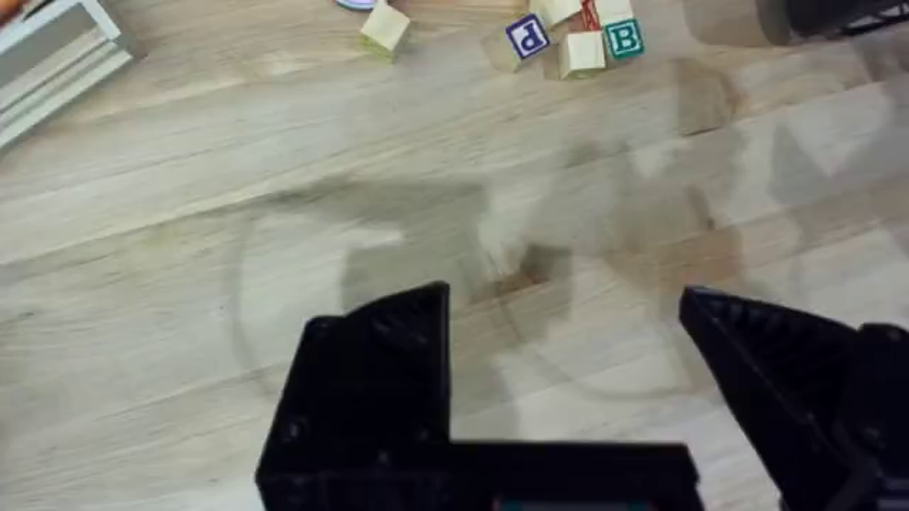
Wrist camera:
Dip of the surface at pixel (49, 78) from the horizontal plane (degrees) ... 1
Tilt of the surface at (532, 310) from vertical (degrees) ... 90
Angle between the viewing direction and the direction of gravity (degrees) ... 7
